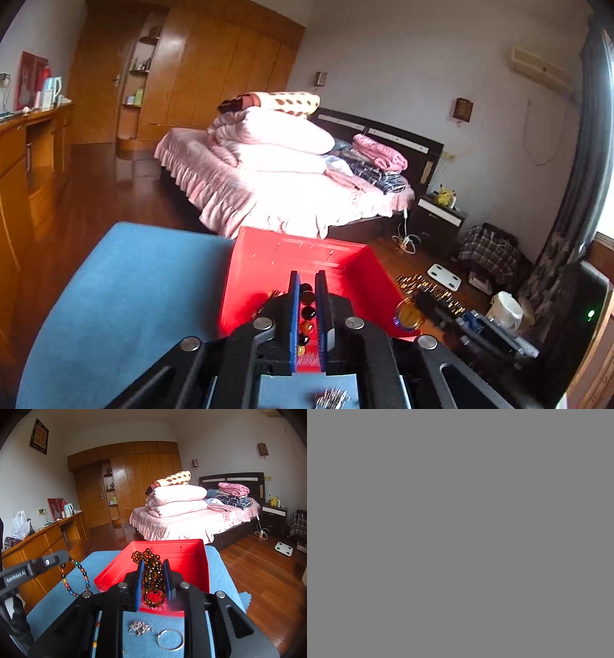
From the camera, how far is the blue cloth seen at (63, 598)? Use centimeters. Round it. Return JSON.
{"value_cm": 25}
Which is the more distant of the spot at pixel (158, 587) and the red box seen at (192, 560)? Return JSON.
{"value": "red box seen at (192, 560)"}
What depth does the camera see the spot at pixel (70, 568) at? Use centimeters. Round it. Return JSON.
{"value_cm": 115}
Estimate how far from the lens the spot at pixel (118, 522) is. Use centimeters. Round it. Return JSON.
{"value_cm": 345}
Camera-to-spot at pixel (65, 552) range? Use centimeters. Round it. Return JSON.
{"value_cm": 13}
what depth is the spot at pixel (117, 446) at
Use centimeters. Round it. Return JSON.
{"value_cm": 269}
